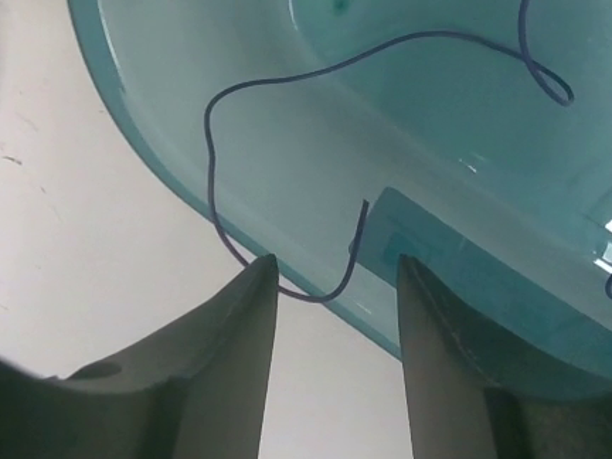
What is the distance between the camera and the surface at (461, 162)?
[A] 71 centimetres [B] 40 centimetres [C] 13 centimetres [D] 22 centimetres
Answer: D
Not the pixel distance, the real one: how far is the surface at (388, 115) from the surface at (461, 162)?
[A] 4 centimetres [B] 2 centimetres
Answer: A
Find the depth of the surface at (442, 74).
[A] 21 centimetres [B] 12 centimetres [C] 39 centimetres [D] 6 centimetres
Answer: A
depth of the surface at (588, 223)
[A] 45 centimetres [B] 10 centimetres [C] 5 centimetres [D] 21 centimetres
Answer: D
